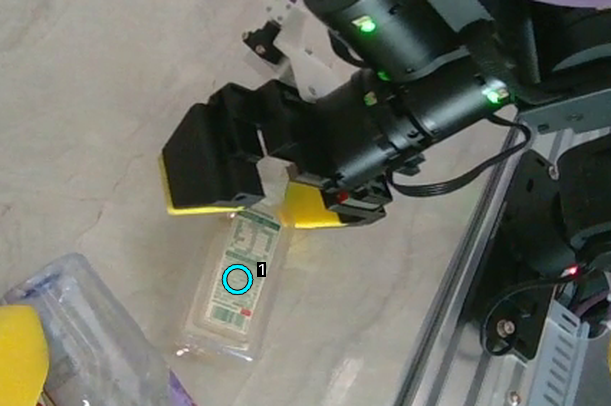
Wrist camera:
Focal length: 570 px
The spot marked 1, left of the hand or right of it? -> left
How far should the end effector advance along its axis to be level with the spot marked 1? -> approximately 7.4 inches
